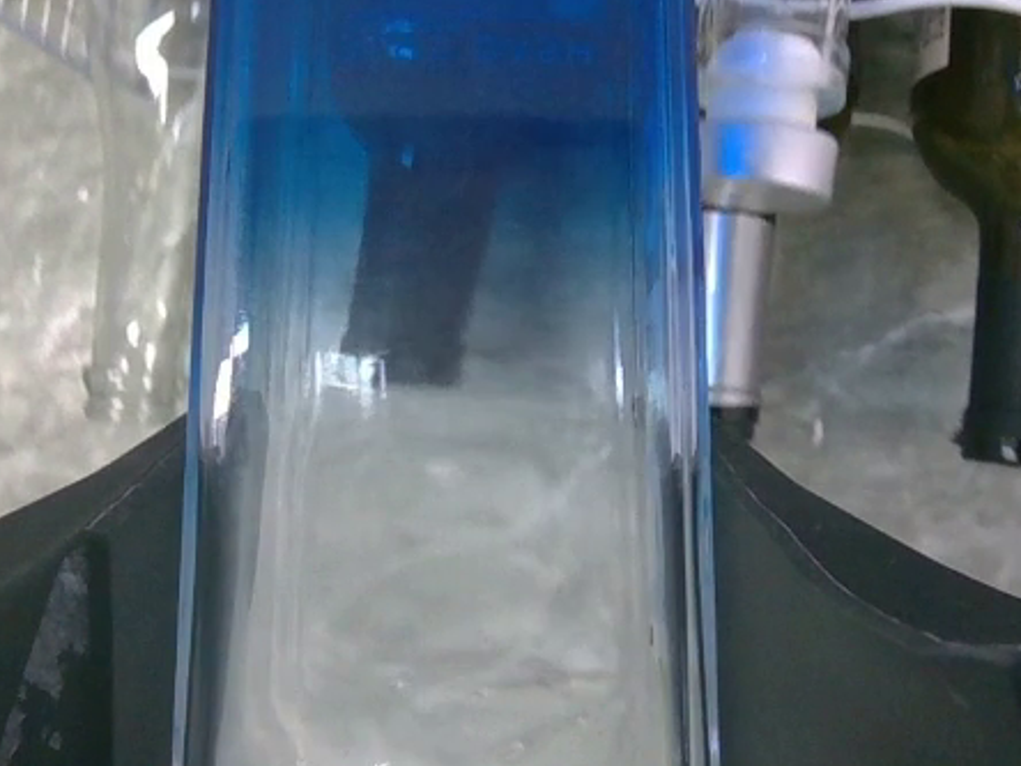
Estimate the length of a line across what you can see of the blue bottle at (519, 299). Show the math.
Actual size: about 5.8 cm
Edges: (198, 299), (700, 299)
Size in the image = 700 - 198 = 502 px
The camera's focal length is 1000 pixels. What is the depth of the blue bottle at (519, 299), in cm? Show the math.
Depth = focal length * actual size / size in the image = 1000 * 5.8 / 502 = 11.6 cm
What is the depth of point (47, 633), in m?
0.080
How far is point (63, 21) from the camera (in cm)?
38.0
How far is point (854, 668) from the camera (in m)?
0.068
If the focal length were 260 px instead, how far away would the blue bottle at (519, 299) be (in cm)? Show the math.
Depth = focal length * actual size / size in the image = 260 * 5.8 / 502 = 3.0 cm
